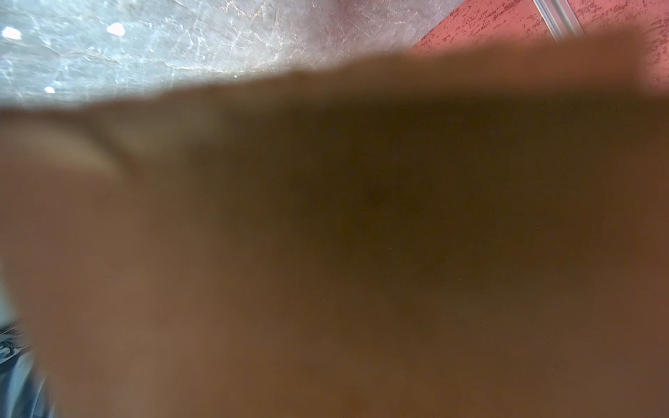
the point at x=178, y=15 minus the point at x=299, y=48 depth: -133 millimeters
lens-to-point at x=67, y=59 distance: 156 millimeters
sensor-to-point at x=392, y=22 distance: 416 millimeters
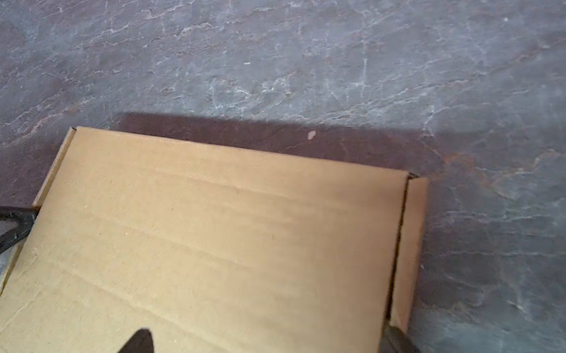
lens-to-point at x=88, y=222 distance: 241 millimeters
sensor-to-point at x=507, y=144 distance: 212 millimeters
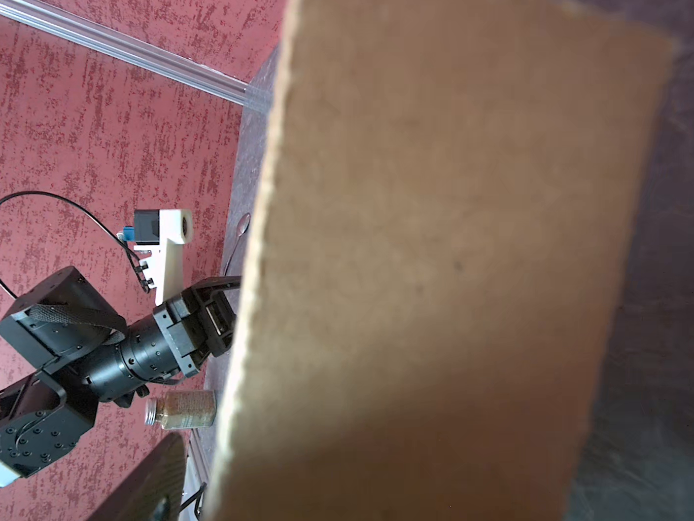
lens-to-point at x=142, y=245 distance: 286 millimeters
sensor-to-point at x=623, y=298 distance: 143 millimeters
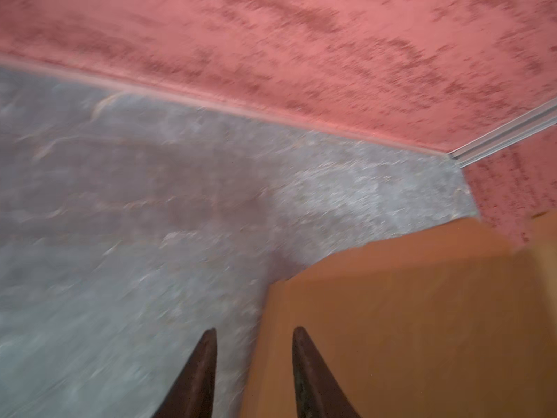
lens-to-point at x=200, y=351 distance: 77 millimeters
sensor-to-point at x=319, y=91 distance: 353 millimeters
